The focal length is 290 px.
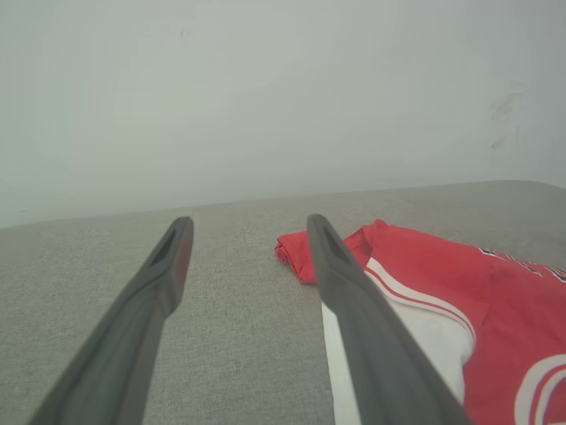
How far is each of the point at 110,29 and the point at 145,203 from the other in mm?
332

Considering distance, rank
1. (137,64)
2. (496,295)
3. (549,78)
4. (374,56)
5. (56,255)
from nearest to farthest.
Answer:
(496,295) < (56,255) < (137,64) < (374,56) < (549,78)

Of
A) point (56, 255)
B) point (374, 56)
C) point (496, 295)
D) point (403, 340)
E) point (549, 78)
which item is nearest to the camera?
point (403, 340)

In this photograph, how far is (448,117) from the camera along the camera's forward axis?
2.267 feet

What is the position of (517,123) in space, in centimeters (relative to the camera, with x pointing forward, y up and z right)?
(74.9, 22.8, 60.0)

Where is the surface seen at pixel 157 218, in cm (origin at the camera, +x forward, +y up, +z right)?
(41.8, -0.8, -18.8)

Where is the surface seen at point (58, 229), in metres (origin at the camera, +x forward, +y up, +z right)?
(0.383, -0.024, -0.319)

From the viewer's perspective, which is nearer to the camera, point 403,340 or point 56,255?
point 403,340

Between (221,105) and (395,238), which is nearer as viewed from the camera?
(395,238)

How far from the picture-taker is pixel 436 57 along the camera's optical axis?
616mm

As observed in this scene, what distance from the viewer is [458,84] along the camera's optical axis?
2.159ft

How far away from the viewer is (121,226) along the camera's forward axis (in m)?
0.391

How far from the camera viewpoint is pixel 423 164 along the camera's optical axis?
0.736m

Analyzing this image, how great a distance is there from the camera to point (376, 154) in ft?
2.262

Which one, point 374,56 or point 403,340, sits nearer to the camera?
point 403,340

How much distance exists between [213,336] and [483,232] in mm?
360

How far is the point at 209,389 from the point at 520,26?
0.899 m

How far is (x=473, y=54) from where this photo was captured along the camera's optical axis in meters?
0.633

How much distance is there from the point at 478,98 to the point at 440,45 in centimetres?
17.2

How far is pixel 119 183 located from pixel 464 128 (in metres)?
0.808

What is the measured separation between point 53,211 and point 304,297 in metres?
0.589

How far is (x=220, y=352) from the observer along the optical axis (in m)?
0.224

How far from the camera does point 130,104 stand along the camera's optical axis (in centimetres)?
51.1
